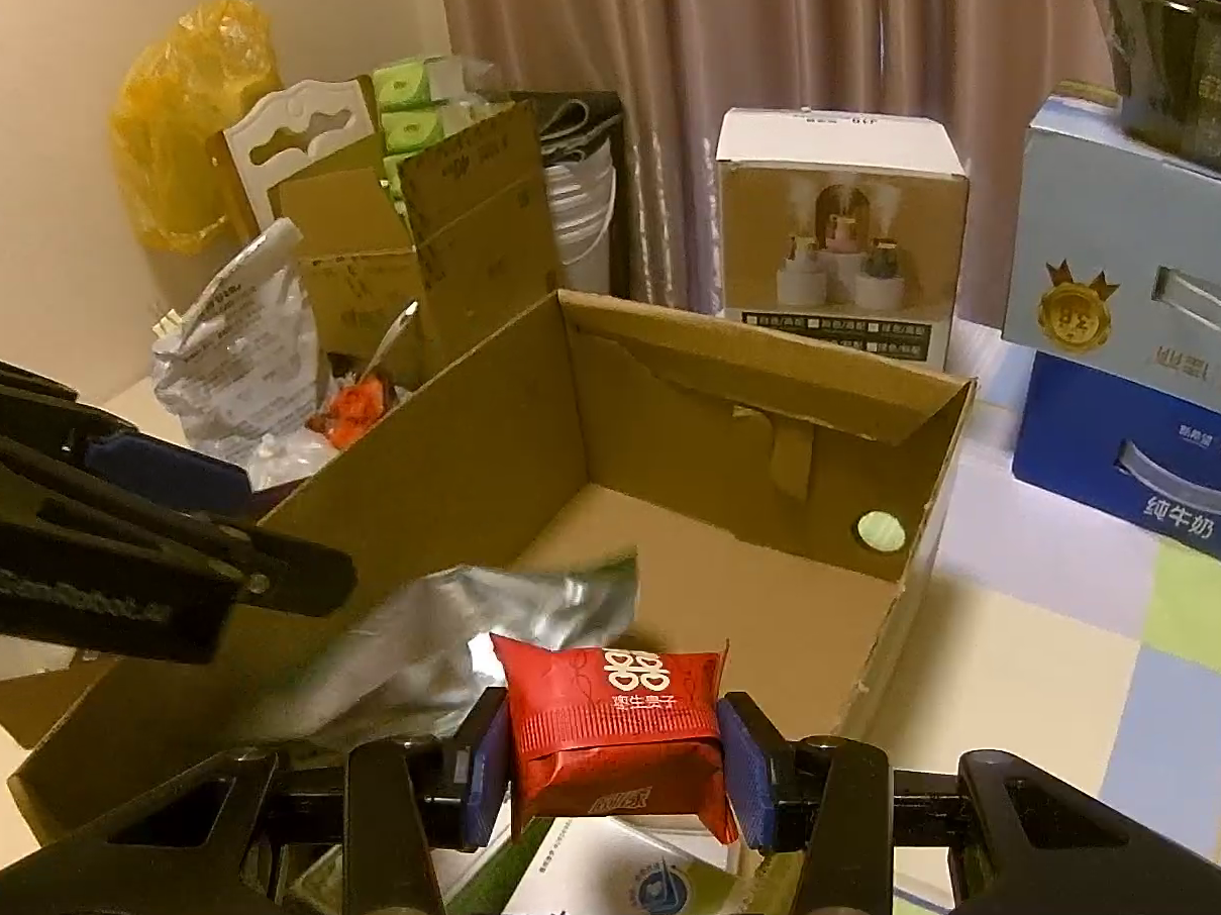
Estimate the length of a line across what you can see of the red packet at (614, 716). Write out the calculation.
Real size ~ 3.1 cm
Edges: (609, 813), (619, 649)
Size in pixels = sqrt((619 - 609)**2 + (813 - 649)**2) = 164 px
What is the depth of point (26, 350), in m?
1.094
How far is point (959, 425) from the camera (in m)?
0.259
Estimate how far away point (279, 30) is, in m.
1.267
